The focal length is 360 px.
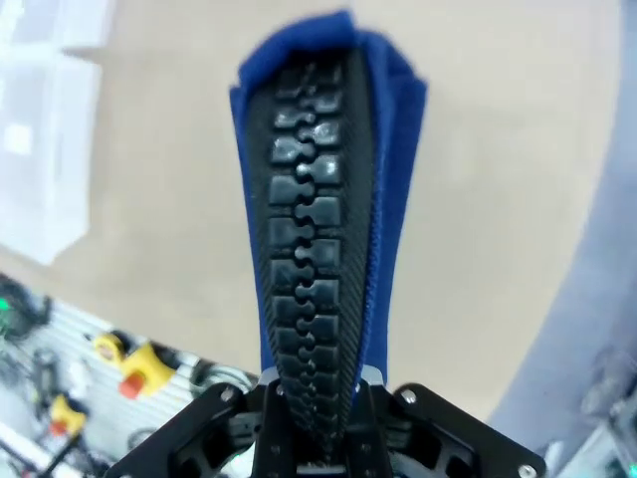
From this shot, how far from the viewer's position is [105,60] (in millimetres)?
294

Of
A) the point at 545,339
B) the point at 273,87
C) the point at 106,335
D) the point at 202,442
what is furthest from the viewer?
the point at 545,339

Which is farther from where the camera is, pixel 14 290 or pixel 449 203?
pixel 14 290

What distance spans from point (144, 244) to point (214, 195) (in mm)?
102

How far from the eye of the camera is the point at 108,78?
0.984 ft

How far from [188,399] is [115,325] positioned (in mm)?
272

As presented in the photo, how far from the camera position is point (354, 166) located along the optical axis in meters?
0.065

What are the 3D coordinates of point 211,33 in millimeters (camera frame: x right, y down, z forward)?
(-96, -191, 277)

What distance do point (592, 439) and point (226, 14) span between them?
243.6 centimetres

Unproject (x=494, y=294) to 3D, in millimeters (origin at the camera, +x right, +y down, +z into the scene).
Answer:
(173, 48, 326)

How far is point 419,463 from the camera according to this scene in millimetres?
95

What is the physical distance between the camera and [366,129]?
6.6 cm

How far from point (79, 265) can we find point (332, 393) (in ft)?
1.393

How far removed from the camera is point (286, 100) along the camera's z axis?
0.063 meters

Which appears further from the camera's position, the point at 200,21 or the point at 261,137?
the point at 200,21

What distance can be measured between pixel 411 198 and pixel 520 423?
5.605ft

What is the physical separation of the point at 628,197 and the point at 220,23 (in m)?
1.507

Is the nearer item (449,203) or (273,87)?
(273,87)

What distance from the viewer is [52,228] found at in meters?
0.287

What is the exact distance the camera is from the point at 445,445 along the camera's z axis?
0.277ft

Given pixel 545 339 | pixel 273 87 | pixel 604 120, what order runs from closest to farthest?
pixel 273 87 → pixel 604 120 → pixel 545 339

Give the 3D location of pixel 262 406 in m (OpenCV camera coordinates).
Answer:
(-0.017, 0.047, 0.099)

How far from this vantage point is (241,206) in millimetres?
328
